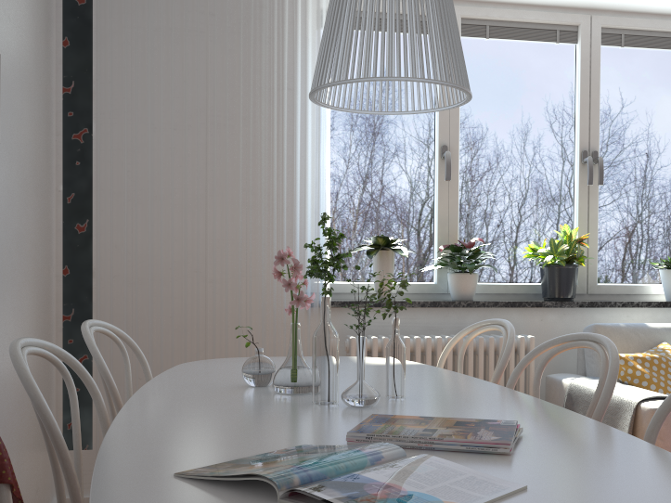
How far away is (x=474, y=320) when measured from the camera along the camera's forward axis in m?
3.94

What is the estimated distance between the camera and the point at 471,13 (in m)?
4.20

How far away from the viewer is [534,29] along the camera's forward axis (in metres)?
4.28

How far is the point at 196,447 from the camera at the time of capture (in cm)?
132

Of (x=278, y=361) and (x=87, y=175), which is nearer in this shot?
(x=278, y=361)

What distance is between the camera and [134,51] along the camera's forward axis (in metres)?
3.67

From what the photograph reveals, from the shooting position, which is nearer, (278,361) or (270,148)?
(278,361)

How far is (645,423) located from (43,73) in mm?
2702

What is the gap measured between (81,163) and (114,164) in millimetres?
185

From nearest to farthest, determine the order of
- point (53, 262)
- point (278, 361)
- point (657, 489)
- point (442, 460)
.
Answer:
point (657, 489) → point (442, 460) → point (278, 361) → point (53, 262)

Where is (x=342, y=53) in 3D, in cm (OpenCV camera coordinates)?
(1, -33, 140)

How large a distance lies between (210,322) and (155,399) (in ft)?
6.12

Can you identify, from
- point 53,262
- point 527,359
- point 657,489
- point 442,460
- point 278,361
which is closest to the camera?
point 657,489

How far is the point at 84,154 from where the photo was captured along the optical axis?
3705 mm

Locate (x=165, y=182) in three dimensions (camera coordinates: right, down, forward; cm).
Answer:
(-74, -30, 365)

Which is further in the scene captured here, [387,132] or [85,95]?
[387,132]

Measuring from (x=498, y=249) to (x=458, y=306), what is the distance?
504 millimetres

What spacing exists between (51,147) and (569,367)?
261 centimetres

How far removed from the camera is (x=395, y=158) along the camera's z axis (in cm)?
417

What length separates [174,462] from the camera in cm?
122

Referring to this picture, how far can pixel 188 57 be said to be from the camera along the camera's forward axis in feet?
12.1

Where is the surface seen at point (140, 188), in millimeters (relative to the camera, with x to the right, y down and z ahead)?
(-849, -271, 3636)

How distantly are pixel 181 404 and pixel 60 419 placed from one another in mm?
2106
